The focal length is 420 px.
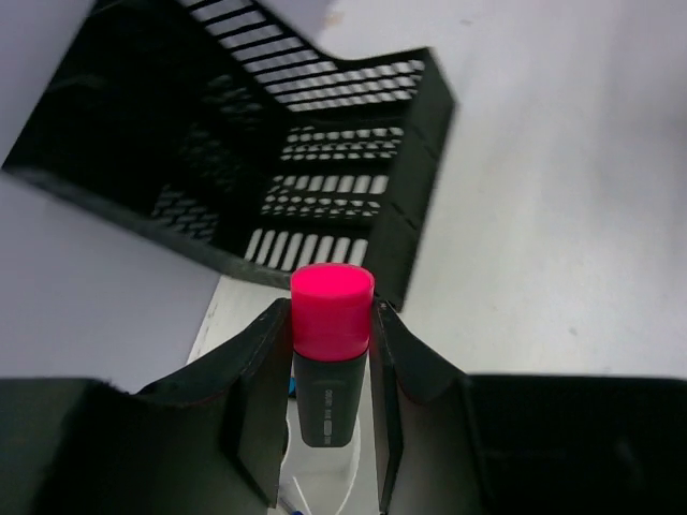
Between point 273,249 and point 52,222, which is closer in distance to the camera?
point 52,222

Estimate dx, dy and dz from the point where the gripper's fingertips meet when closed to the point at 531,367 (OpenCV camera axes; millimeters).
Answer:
(156, 69, 189)

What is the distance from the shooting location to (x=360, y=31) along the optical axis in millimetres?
635

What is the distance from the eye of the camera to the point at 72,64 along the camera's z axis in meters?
0.38

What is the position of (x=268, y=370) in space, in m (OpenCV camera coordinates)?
(-0.017, 0.024, 0.093)

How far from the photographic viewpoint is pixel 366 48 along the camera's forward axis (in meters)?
0.61

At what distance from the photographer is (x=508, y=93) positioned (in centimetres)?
45.5

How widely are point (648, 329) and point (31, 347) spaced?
0.54m

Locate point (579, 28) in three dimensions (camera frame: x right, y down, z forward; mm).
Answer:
(247, -249, 440)

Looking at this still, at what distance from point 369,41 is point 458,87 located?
0.20m

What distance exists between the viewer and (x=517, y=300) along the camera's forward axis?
0.36 metres

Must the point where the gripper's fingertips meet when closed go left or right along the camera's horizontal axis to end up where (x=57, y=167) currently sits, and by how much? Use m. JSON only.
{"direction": "left", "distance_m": 0.256}

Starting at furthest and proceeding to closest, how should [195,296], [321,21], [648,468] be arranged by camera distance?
[321,21] > [195,296] > [648,468]

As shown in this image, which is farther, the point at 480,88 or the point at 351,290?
the point at 480,88

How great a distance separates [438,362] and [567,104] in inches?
16.54

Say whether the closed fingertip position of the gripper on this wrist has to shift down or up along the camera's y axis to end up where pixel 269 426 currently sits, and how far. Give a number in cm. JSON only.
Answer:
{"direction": "down", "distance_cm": 2.0}

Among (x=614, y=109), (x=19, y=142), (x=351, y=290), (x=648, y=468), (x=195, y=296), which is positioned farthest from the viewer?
(x=195, y=296)

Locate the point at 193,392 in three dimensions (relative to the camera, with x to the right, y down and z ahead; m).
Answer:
(-0.026, 0.022, 0.071)

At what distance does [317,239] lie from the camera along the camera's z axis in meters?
0.50

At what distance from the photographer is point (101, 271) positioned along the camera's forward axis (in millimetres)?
444

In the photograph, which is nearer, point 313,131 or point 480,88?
point 480,88

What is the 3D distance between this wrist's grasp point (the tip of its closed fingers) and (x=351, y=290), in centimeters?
2.3

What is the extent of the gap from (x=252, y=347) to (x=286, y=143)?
531 millimetres

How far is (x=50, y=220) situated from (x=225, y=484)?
43.4cm

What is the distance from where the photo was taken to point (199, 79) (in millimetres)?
476

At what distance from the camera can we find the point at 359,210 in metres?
0.48

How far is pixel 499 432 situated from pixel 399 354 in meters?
0.06
